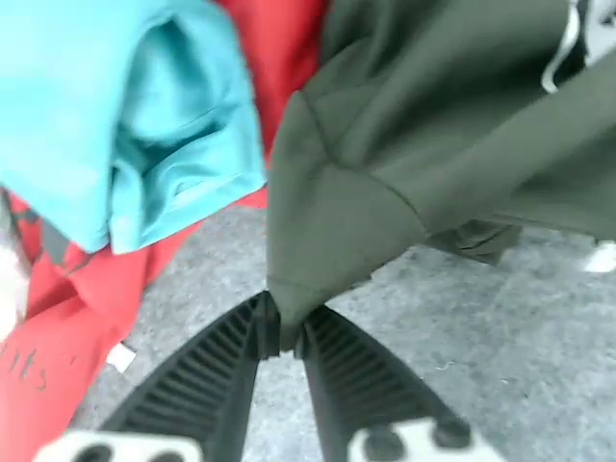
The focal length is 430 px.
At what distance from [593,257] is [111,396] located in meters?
0.28

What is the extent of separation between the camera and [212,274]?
237 millimetres

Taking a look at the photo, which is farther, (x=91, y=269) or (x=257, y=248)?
(x=257, y=248)

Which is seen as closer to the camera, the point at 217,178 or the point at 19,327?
the point at 217,178

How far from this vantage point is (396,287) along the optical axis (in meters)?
0.23

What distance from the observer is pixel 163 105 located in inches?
6.84

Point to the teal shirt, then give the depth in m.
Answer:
[126, 126], 0.175 m

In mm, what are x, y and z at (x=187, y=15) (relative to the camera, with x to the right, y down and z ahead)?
(-42, -76, 153)

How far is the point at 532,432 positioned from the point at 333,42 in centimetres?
23.0

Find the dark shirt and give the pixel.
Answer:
(415,143)

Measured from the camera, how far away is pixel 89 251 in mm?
203

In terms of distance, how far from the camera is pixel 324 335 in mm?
113

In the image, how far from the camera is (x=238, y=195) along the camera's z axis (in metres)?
0.20

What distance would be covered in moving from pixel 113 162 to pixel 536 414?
248 mm

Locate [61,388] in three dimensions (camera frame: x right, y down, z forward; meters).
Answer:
(-0.114, 0.072, 0.202)

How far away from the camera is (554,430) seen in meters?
0.24

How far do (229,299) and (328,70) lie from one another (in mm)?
131

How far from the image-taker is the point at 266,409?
24.9cm

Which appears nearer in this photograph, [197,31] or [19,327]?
[197,31]
